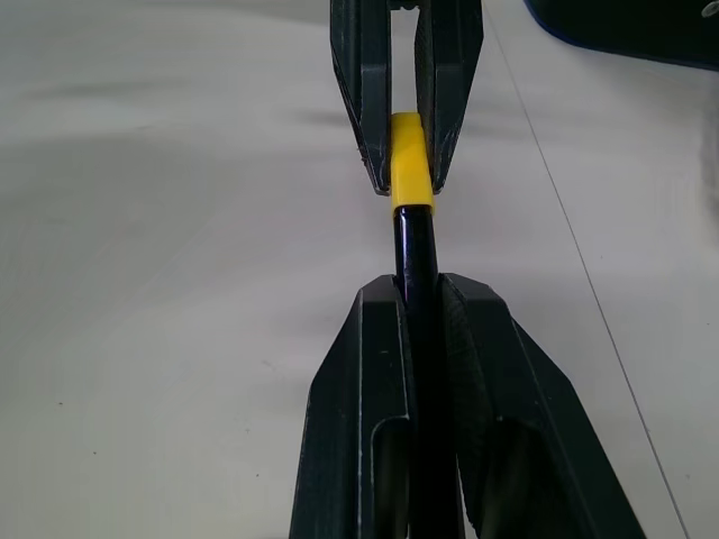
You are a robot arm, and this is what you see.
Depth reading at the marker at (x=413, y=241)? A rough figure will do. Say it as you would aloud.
nine centimetres

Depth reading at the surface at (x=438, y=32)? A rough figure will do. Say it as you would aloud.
eleven centimetres

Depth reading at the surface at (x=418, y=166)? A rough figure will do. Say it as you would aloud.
eleven centimetres

